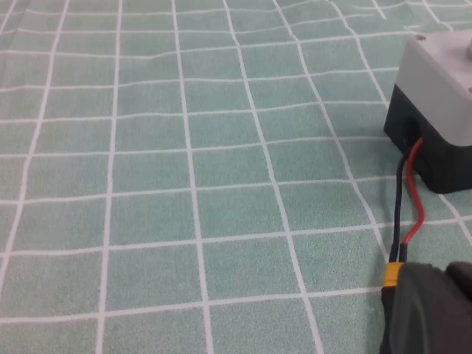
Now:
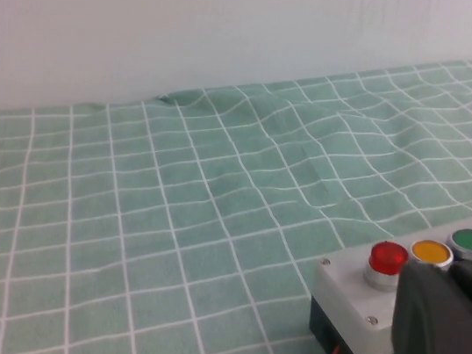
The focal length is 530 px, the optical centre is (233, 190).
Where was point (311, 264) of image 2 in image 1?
[390, 74]
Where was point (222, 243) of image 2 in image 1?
[288, 45]
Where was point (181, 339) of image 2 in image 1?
[238, 125]
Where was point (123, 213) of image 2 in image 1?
[178, 13]
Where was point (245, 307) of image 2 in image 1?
[311, 104]
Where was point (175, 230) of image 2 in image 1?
[236, 33]
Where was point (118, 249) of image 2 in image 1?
[172, 42]
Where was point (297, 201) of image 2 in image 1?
[377, 16]
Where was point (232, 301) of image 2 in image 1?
[297, 99]
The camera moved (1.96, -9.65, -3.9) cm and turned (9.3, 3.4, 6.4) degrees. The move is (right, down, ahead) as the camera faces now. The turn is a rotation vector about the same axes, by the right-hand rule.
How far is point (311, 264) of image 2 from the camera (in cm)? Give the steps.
In image 1: (390, 74)
Lens distortion: small
Without the rotation = (390, 74) rotated by (-9.3, -3.4, -6.4) degrees = (344, 148)
Parallax in y = 148 - 264 = -116 px
Pixels from centre = 148 - 190 = -42 px
Depth = (focal length * move down - pixels from centre * move ahead) / parallax = (530 * (-9.65) - (-42) * (-3.9)) / (-116) = (-5114.5 - 163.8) / (-116) = -5278.3 / (-116) = 45.5 cm
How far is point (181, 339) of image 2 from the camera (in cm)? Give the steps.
In image 1: (238, 125)
Lens distortion: small
Without the rotation = (238, 125) rotated by (-9.3, -3.4, -6.4) degrees = (204, 213)
Parallax in y = 213 - 339 = -126 px
Pixels from centre = 213 - 190 = 23 px
Depth = (focal length * move down - pixels from centre * move ahead) / parallax = (530 * (-9.65) - 23 * (-3.9)) / (-126) = (-5114.5 - (-89.7)) / (-126) = -5024.8 / (-126) = 39.9 cm
